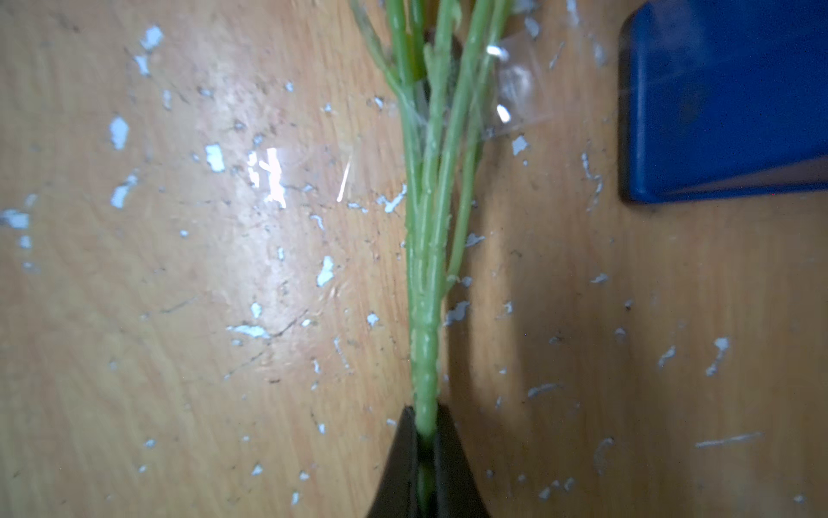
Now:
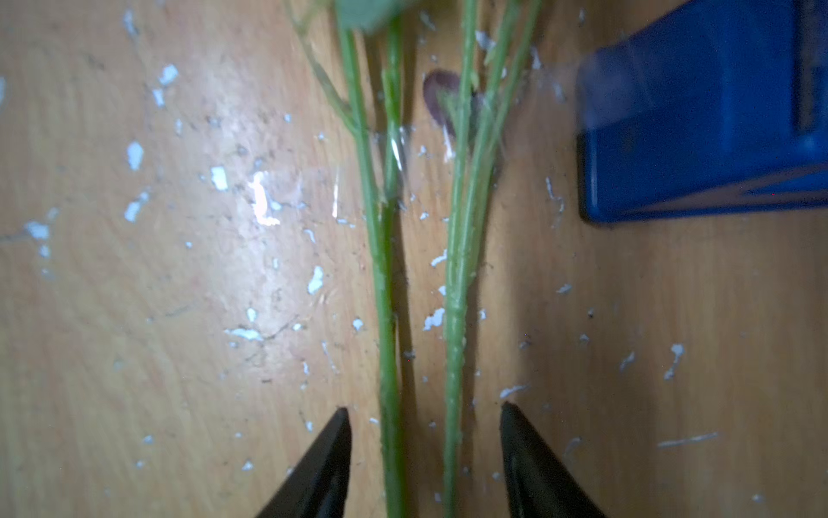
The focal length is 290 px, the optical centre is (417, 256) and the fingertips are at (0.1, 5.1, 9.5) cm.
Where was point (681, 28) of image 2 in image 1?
out of view
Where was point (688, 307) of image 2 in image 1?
[736, 297]
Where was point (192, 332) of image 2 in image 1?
[192, 329]
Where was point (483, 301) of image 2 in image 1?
[510, 293]
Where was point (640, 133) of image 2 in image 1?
[705, 95]
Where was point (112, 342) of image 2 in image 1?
[105, 340]
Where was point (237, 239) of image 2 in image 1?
[237, 226]
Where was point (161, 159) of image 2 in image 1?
[148, 136]
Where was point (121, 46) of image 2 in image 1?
[96, 5]
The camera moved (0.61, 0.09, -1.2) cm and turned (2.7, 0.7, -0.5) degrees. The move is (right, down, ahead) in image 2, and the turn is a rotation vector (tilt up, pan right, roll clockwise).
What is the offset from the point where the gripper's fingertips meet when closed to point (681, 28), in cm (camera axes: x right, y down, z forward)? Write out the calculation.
Match in image 1: out of view, so can't triangulate
Depth by eye ≈ 8.1 cm
Right of the camera ≈ 7.4 cm
Down from the camera ≈ -6.0 cm
From the fingertips = (right, down, depth) - fingertips = (7.4, -6.0, 8.1) - (0.1, 5.1, 9.5) = (7.3, -11.1, -1.4) cm
Between the fingers? no
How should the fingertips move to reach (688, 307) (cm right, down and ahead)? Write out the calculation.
Match in image 1: (736, 297)
Lens distortion: small
Without the rotation = (736, 297) rotated by (-2.7, -0.7, 0.5) degrees = (730, 313)
Shift in x = 730 - 688 = 42 px
Pixels from centre = 730 - 417 = 313 px
Depth = (focal length · move right - pixels from centre · move ahead) / shift = (290 · 0.61 - 313 · (-1.2)) / 42 = (176.9 - (-375.6)) / 42 = 552.5 / 42 = 13.2 cm
Right of the camera = (x - centre x) · depth / focal length = (688 - 417) · 13.2 / 290 = 12.3 cm
Down from the camera = (y - centre y) · depth / focal length = (307 - 256) · 13.2 / 290 = 2.3 cm
From the fingertips = (right, down, depth) - fingertips = (12.3, 2.3, 13.2) - (0.1, 5.1, 9.5) = (12.2, -2.8, 3.7) cm
Between the fingers? no
